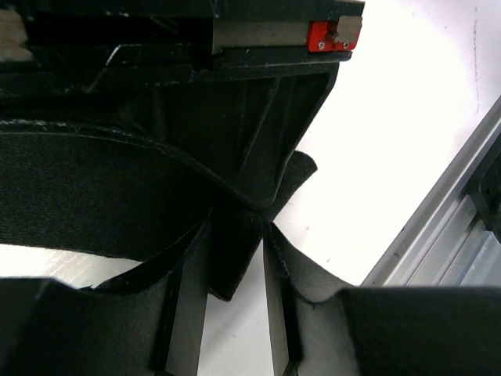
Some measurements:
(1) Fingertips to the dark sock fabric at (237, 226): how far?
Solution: 0.9 cm
